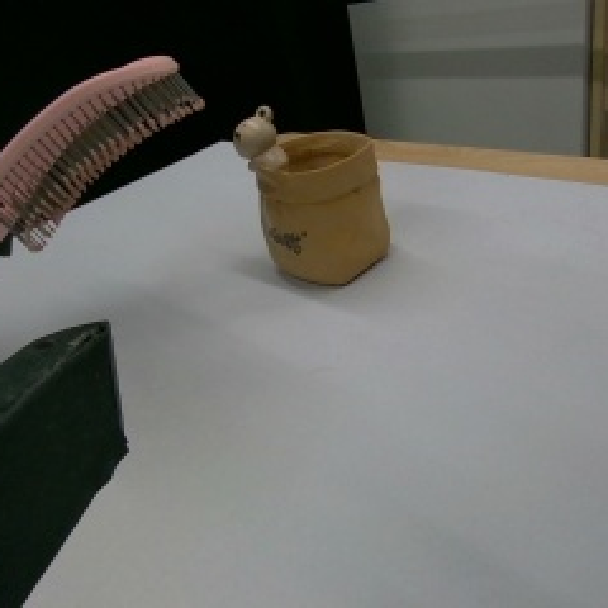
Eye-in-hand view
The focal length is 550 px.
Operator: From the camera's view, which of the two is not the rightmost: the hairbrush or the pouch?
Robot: the hairbrush
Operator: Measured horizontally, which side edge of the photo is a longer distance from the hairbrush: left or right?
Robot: right
